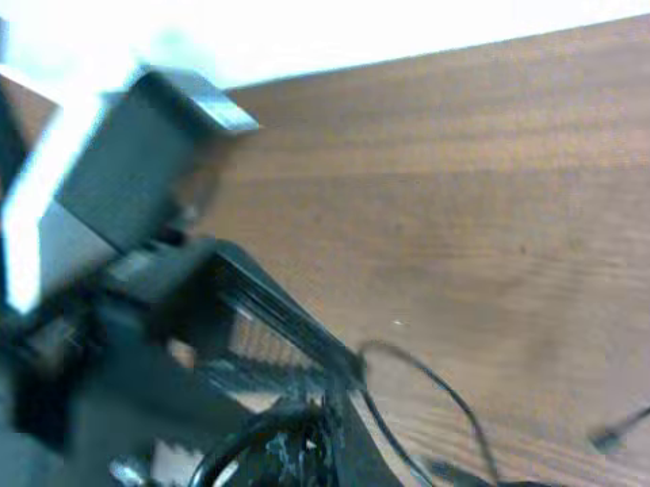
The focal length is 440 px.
distance from camera to the spot at pixel (27, 388) (inches)? about 4.0 in
How much deeper does the spot at pixel (452, 141) sit in the image than the small plug at pixel (604, 436) (inches)? about 5.1 in
How far is the spot at pixel (488, 19) from where the picture was taken (inches)? about 17.6 in
